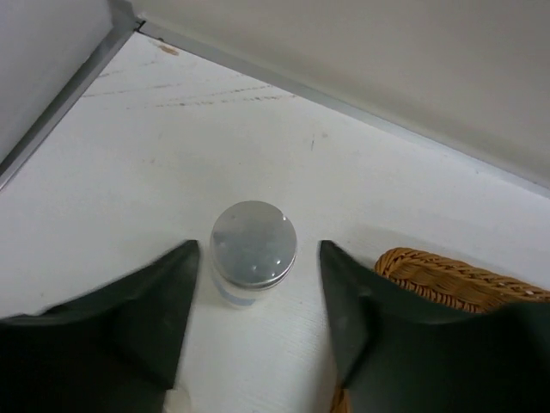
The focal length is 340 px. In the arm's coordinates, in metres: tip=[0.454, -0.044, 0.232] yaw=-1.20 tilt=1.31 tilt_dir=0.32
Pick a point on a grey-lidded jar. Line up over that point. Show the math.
Grey-lidded jar: at (253, 238)
Spot straight below the gripper: (243, 282)
Gap right in the image ≈ 0.005 m
Gap up in the image ≈ 0.028 m
Image right, in the arm's axes = (cos(yaw), sin(yaw)) = (cos(-1.20), sin(-1.20)) = (0.362, -0.932)
Image up, in the arm's axes = (-sin(yaw), cos(yaw)) = (0.932, 0.362)
Move = gap right * image right + gap up * image up = 0.005 * (0.362, -0.932) + 0.028 * (0.932, 0.362) = (0.028, 0.005) m
Target = tip + move = (0.454, -0.044) + (0.028, 0.005) = (0.482, -0.039) m
Length of the move = sqrt(0.028^2 + 0.005^2) = 0.028 m
Lined up before moving (within 0.02 m)? 0.028 >= 0.02, so no
